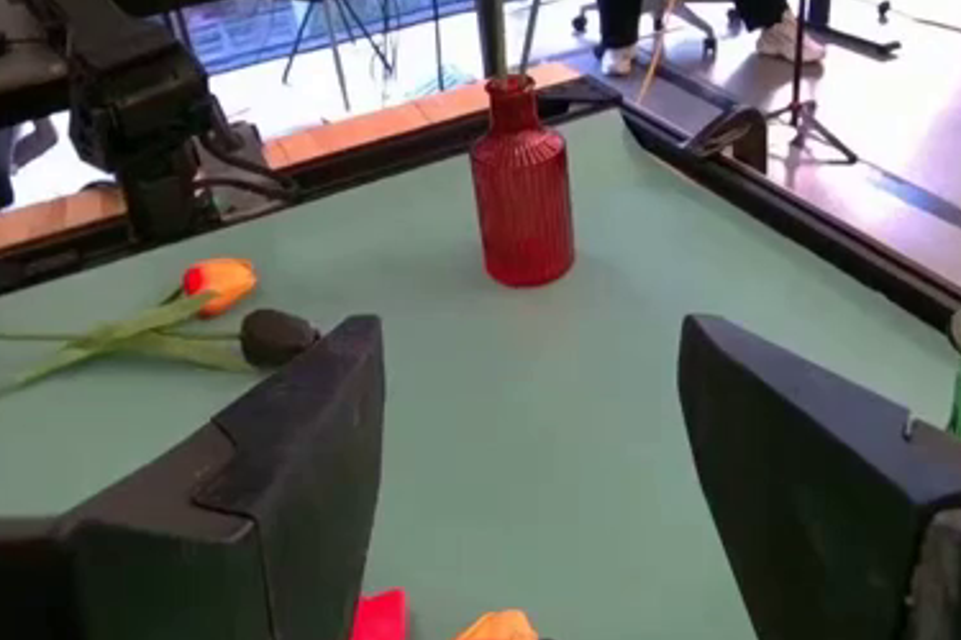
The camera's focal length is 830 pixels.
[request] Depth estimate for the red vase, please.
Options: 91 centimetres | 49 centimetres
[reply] 49 centimetres
